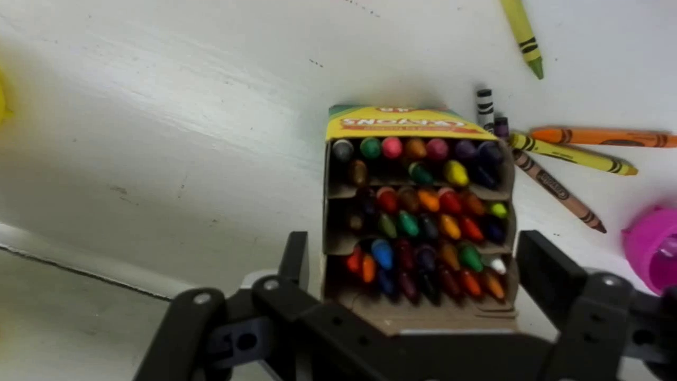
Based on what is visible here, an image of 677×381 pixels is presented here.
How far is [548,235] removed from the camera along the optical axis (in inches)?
10.45

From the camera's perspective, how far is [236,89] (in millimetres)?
230

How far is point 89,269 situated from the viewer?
279 mm

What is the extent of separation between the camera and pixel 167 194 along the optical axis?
0.839ft

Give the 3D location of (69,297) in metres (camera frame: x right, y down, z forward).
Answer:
(-0.200, 0.076, 0.286)

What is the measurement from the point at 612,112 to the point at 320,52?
0.582ft

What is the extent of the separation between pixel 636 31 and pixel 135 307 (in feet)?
1.211

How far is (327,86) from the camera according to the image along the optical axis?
0.229m

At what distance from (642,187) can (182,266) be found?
31.4 cm

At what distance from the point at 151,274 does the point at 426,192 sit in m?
0.222

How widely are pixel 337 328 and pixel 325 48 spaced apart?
0.572 ft

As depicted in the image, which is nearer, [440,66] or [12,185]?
[440,66]

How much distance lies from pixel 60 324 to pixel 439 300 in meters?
0.298

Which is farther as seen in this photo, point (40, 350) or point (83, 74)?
point (40, 350)

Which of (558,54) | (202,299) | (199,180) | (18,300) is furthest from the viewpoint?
(18,300)

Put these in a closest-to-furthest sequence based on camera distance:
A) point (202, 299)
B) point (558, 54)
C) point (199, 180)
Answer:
1. point (202, 299)
2. point (558, 54)
3. point (199, 180)

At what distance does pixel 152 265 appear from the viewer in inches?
10.91

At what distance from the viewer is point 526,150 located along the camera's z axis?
0.780 feet

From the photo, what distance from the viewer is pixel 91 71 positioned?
22.7 cm

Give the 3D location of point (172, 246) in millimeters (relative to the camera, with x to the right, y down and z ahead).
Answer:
(-118, 37, 271)

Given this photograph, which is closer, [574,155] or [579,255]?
[574,155]

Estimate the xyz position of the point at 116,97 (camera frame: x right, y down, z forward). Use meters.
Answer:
(-0.135, -0.057, 0.232)

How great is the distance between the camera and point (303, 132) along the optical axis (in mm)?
239
